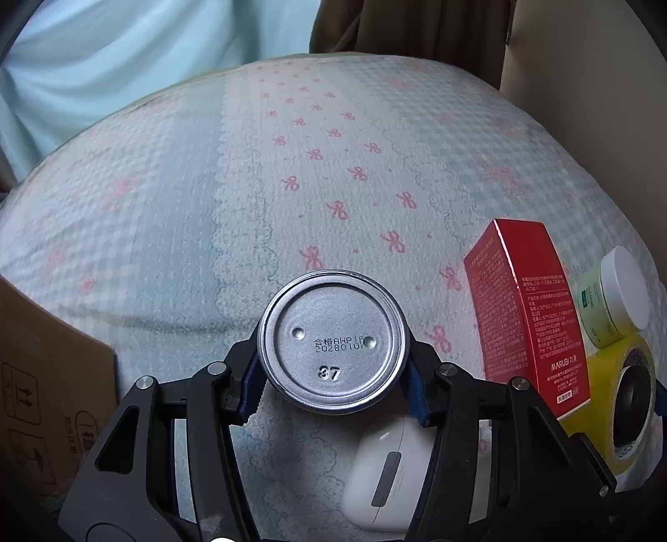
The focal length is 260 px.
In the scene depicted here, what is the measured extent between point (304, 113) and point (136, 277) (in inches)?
9.31

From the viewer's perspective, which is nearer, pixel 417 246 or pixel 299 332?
pixel 299 332

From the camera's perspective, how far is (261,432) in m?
0.096

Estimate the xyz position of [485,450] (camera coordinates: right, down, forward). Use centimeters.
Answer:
(7.7, 9.8, 8.4)

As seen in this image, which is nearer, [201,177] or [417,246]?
[417,246]

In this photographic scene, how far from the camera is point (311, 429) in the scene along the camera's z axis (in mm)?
99

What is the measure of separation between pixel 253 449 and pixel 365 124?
0.283 metres

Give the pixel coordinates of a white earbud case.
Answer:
[386,475]

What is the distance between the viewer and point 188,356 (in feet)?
0.374

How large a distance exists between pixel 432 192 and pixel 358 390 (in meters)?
0.156

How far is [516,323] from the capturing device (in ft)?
0.306

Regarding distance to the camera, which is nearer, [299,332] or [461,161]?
[299,332]

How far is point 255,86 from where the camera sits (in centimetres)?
31.5

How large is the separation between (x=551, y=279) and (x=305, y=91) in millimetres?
349

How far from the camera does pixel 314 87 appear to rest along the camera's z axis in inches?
11.99

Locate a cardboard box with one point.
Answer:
(46, 375)

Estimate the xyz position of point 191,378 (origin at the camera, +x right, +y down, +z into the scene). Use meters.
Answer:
(-0.048, 0.041, 0.069)

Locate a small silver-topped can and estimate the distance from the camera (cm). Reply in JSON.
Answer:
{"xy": [332, 342], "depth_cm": 9.0}

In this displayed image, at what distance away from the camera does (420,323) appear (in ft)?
0.415

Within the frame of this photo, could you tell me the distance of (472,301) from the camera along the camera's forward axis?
0.133 meters
